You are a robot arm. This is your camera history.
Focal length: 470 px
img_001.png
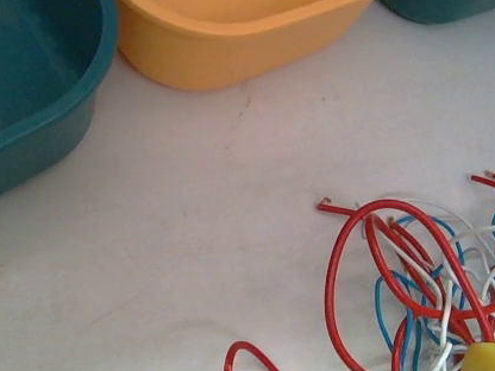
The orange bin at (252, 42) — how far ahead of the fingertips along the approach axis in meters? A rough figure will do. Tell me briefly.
0.14 m from the fingertips.

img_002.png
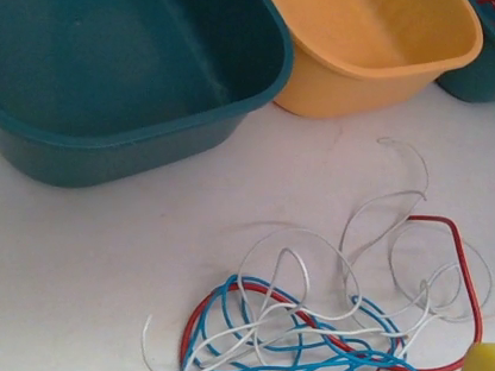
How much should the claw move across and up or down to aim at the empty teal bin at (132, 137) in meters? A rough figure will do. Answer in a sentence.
It needs 0.04 m to the left and 0.01 m up.

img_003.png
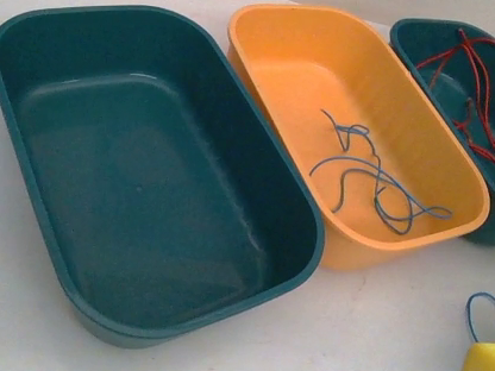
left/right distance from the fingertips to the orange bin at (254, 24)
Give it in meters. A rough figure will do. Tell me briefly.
0.03 m to the right, more or less.

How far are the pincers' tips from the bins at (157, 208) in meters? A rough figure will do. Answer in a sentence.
It's 0.25 m.

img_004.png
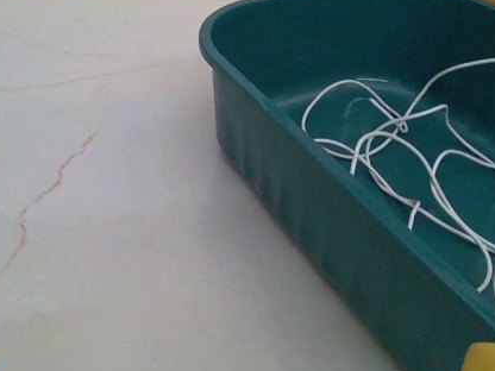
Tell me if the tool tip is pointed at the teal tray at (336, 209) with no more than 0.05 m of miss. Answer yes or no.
Yes

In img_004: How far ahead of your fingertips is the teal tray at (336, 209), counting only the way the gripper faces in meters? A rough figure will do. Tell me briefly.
The teal tray at (336, 209): 0.07 m.

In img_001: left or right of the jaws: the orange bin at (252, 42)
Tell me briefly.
Right, judging by the image.

